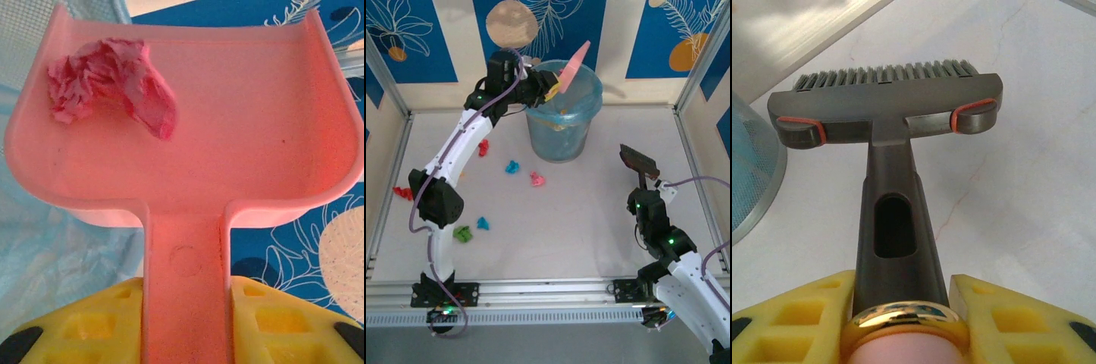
What is the direct line distance between pixel (1002, 178) and pixel (749, 67)? [inches] Number only.
18.9
Pixel (961, 335) from the brush at (885, 91), distance? [inches] Number only.
5.5
Say the depth of the brush at (885, 91). [inches] Number only.
6.7
What's the length of the vector from pixel (1073, 28) to pixel (1067, 21)? [inches] Number only.
0.6
What's the camera's distance to pixel (1067, 21)? [inches] Number only.
13.1
What's the distance to pixel (906, 103) from the camera position? [inches] Number only.
6.2
